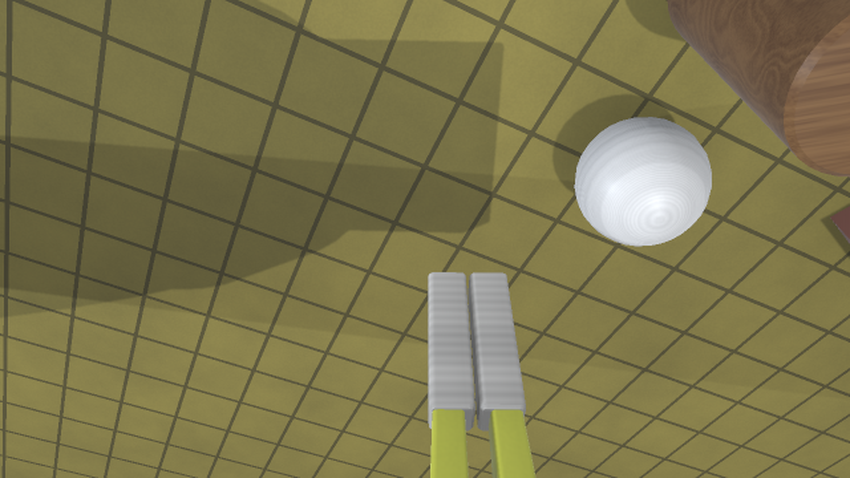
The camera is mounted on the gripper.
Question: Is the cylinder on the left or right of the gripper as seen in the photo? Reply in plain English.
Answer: Right.

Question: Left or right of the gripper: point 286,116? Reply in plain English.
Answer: left

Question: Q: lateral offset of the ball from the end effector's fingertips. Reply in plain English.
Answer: 5.3 cm to the right.

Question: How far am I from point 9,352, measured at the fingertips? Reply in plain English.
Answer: That's about 25.5 cm.

